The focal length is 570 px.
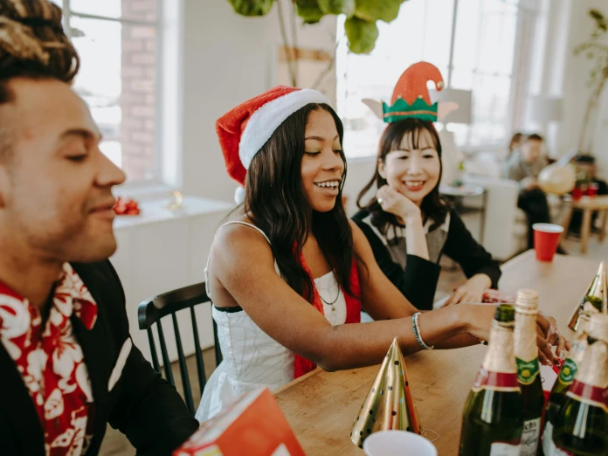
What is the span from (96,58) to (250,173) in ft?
7.06

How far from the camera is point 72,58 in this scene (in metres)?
0.75

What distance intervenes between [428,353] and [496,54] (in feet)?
22.8

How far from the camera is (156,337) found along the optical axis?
276 centimetres

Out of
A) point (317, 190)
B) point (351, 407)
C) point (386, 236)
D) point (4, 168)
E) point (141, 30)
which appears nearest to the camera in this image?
point (4, 168)

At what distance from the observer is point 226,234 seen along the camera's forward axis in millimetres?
1327

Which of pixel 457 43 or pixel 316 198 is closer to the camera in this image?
pixel 316 198

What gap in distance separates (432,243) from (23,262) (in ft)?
4.92

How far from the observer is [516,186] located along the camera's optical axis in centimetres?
526

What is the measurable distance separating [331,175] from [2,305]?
33.9 inches

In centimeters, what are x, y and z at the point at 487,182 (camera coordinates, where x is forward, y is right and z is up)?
(544, 175, 44)

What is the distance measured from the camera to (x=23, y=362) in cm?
73

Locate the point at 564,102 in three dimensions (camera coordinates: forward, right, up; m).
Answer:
(8.37, 3.82, 1.83)

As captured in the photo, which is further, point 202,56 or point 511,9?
point 511,9

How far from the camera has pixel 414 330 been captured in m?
1.13

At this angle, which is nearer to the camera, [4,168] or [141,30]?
[4,168]

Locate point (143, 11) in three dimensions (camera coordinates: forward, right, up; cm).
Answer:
(335, -95, 128)

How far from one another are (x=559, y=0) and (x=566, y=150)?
2.16 m

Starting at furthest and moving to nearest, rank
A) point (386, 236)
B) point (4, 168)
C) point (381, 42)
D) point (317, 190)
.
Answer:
1. point (381, 42)
2. point (386, 236)
3. point (317, 190)
4. point (4, 168)

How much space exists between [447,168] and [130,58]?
9.79 ft

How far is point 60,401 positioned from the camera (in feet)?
2.56

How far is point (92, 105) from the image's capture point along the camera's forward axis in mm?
3213

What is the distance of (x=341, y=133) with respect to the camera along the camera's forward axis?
1.53 metres
